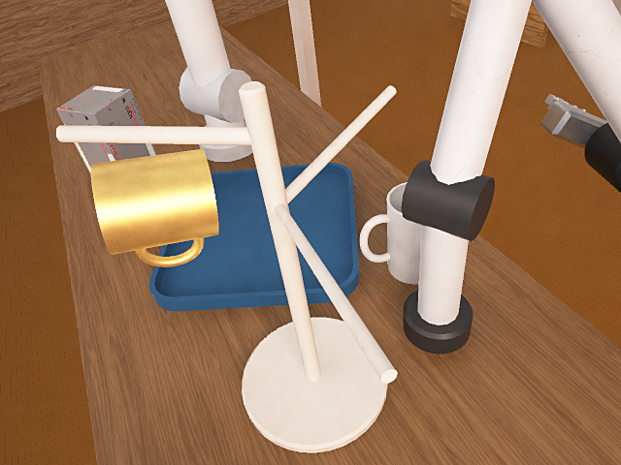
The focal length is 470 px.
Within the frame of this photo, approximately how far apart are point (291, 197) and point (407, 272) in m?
0.28

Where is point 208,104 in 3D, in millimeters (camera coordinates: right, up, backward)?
(-172, 216, -799)

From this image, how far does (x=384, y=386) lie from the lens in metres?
0.49

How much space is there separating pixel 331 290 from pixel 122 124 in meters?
0.51

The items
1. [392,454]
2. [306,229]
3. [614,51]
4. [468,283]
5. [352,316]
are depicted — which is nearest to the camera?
[352,316]

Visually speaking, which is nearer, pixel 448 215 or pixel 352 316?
pixel 352 316

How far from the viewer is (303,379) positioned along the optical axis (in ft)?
1.66

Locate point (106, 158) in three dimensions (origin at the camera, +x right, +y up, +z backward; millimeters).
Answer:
(-282, 102, -655)

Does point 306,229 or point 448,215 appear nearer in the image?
point 448,215

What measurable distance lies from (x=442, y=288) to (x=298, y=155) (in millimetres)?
460

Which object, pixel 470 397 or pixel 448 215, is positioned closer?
pixel 448 215

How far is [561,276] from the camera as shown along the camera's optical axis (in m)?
1.67

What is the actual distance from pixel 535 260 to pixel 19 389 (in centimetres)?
185.2

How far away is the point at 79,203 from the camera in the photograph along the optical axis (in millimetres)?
828

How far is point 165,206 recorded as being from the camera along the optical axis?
0.36 metres

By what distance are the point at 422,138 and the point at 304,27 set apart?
86.0cm

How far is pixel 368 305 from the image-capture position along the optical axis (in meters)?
0.59

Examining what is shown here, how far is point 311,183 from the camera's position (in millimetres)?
784

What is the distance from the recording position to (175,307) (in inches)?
24.06

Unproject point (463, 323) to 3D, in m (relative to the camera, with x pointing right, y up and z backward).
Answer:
(0.164, -0.097, -0.509)

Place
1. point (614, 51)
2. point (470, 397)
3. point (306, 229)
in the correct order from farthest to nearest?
point (306, 229), point (470, 397), point (614, 51)

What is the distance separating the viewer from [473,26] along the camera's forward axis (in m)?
0.36

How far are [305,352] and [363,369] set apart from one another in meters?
0.08
